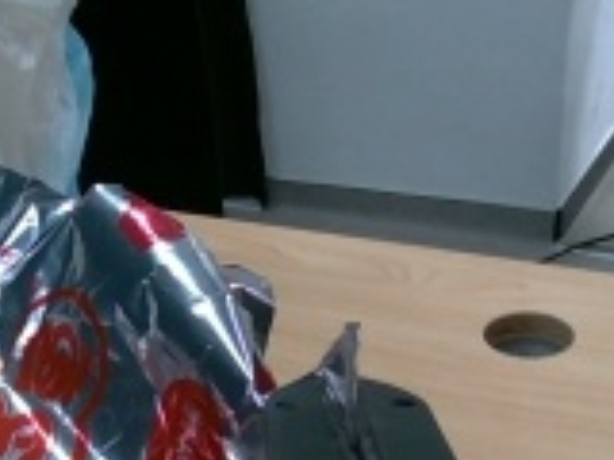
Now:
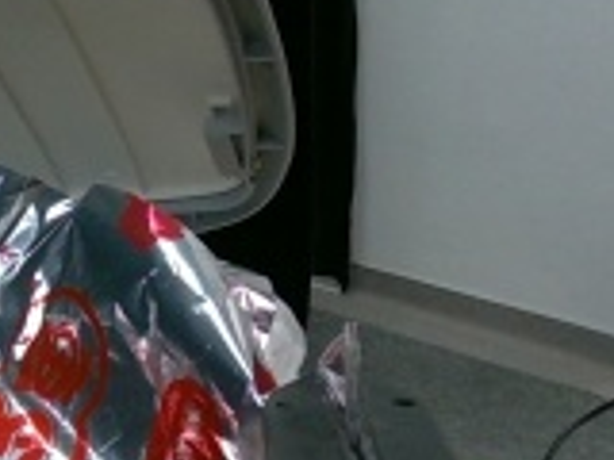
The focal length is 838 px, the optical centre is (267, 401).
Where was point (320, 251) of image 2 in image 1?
[229, 170]
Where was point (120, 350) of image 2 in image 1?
moved
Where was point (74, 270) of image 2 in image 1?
moved
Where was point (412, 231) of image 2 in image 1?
[320, 136]
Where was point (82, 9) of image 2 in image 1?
out of view
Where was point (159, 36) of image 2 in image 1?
out of view
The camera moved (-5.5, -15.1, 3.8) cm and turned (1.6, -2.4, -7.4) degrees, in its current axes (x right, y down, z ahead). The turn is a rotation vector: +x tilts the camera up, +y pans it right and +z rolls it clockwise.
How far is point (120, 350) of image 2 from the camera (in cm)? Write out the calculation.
Match in image 1: it moved, so can't triangulate
Estimated depth ~ 13.4 cm
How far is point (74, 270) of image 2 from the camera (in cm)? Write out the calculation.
Match in image 1: it moved, so can't triangulate
Estimated depth ~ 14.3 cm
